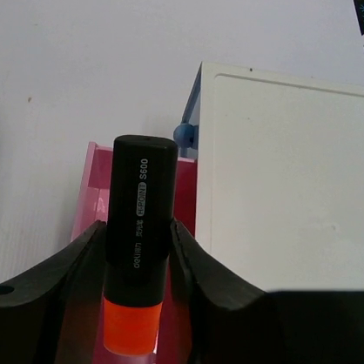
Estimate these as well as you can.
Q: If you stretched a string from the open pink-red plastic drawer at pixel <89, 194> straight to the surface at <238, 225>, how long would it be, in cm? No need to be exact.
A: Close to 10 cm.
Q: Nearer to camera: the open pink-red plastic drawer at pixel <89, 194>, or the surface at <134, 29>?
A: The nearer one is the open pink-red plastic drawer at pixel <89, 194>.
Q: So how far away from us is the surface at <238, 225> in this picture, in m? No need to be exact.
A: Estimated at 0.21 m.
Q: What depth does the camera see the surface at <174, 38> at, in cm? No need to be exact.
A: Its depth is about 47 cm.
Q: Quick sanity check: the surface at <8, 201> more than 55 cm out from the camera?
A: no
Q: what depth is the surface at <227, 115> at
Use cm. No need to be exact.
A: It's 24 cm away.
